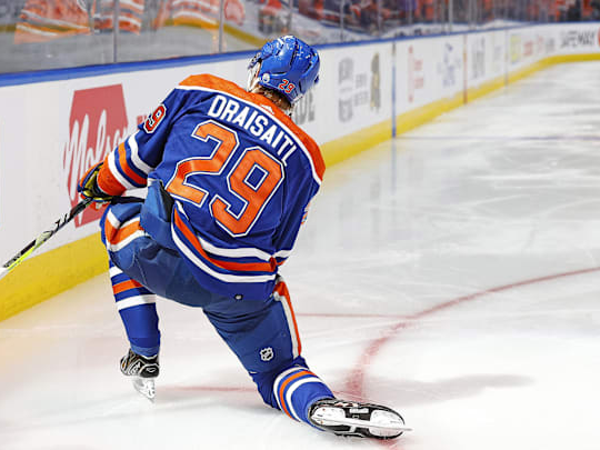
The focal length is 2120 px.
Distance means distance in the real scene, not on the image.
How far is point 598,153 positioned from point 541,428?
39.0ft

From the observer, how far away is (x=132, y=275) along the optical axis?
210 inches

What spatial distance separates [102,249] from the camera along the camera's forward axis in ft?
31.1

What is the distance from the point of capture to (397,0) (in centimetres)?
2107

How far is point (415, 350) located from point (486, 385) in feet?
2.47

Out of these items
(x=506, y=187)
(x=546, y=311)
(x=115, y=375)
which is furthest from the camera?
(x=506, y=187)

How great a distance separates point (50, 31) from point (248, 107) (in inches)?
186

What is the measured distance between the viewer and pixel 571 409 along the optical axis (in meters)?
5.78

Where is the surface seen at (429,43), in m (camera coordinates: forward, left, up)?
(22.90, -1.40, 1.95)

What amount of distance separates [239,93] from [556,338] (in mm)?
2445

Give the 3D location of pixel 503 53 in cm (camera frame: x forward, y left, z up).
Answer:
(3297, -316, 265)

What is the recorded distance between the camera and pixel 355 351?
693cm

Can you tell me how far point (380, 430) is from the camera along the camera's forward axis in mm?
5153

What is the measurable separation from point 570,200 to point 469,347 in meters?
5.99

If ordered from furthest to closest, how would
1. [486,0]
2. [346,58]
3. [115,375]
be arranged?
[486,0], [346,58], [115,375]

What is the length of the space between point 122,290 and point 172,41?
20.6 feet

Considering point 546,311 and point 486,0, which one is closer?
point 546,311

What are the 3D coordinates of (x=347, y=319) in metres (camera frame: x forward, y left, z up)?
(7.75, -0.17, -0.34)

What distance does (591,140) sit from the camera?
19.0m

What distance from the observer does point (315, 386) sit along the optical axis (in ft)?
17.5

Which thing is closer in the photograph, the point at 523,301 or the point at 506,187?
the point at 523,301

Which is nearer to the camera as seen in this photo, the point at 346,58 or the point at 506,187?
the point at 506,187

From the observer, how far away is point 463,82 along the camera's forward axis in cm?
2696
